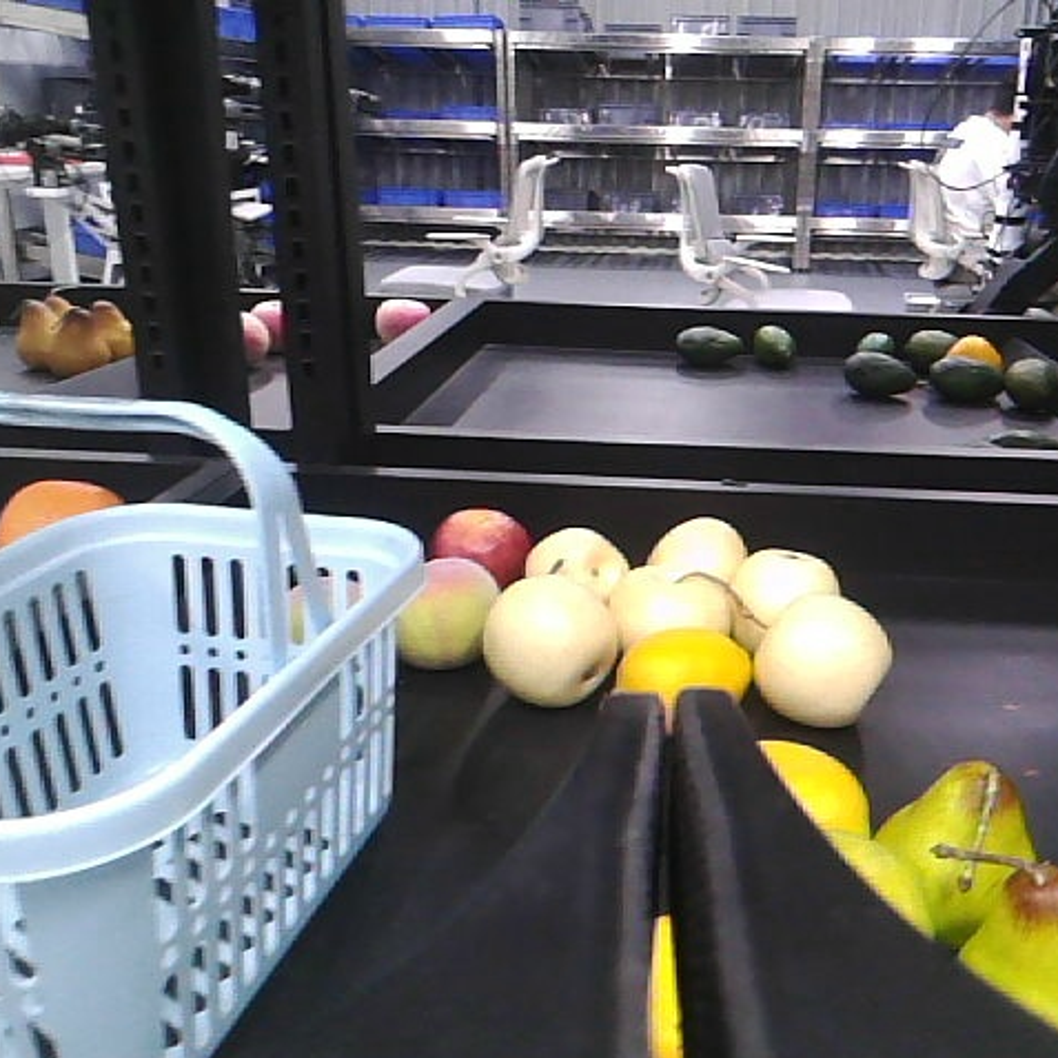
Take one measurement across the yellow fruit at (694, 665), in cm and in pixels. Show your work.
Real size ≈ 8.4 cm
Edge pixels: (616, 683), (748, 654)
Size in the image = √((748 - 616)² + (683 - 654)²) = 135 px
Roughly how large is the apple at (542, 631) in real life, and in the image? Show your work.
Real size ≈ 8.4 cm
Edge pixels: (502, 592), (597, 686)
Size in the image = √((597 - 502)² + (686 - 592)²) = 134 px
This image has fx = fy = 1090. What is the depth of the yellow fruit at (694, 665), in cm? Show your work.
Depth = focal length · real size / size in the image = 1090 · 8.4 / 135 = 67.8 cm
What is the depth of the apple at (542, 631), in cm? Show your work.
Depth = focal length · real size / size in the image = 1090 · 8.4 / 134 = 68.3 cm
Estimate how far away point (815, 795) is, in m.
0.526
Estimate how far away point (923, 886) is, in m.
0.472
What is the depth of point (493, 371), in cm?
151.1
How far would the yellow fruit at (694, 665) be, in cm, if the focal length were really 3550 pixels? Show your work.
Depth = focal length · real size / size in the image = 3550 · 8.4 / 135 = 220.9 cm
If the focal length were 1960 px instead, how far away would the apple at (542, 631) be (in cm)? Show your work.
Depth = focal length · real size / size in the image = 1960 · 8.4 / 134 = 122.9 cm
